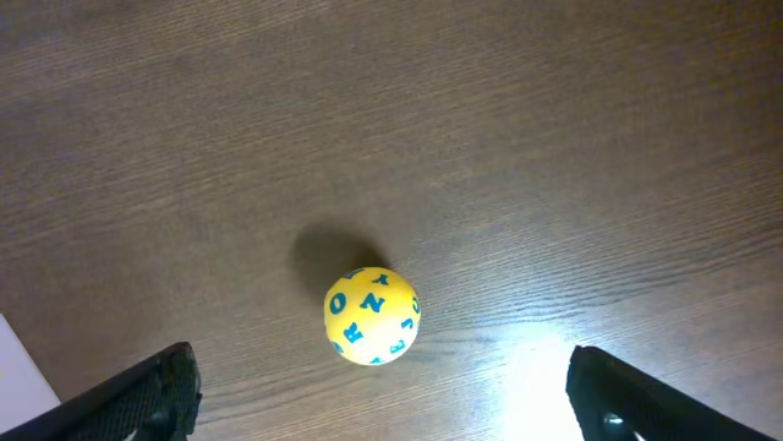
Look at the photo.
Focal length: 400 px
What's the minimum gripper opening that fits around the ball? Just about 0.062 m.
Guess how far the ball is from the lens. Looks like 0.246 m.
